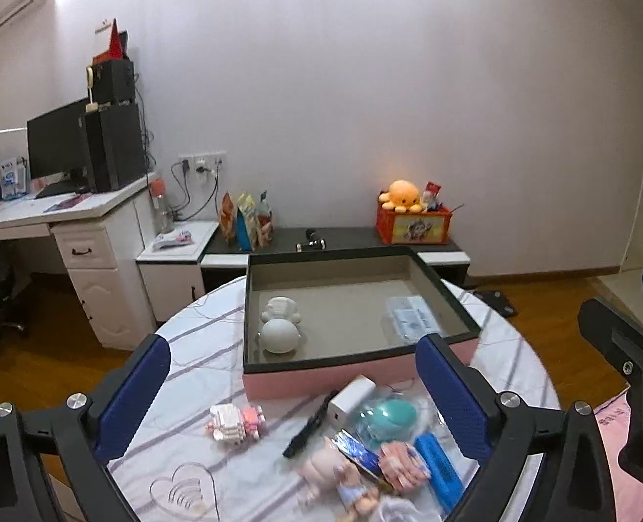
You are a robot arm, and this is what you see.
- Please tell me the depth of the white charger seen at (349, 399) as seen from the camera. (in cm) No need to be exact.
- Roughly 27 centimeters.
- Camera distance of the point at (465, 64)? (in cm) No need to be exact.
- Roughly 114 centimeters.
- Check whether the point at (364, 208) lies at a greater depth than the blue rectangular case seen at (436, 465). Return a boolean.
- True
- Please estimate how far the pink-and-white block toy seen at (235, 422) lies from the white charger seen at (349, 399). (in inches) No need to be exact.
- Roughly 4 inches.
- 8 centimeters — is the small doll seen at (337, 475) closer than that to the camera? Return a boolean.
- False
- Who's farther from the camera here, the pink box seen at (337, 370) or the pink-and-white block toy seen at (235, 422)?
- The pink box.
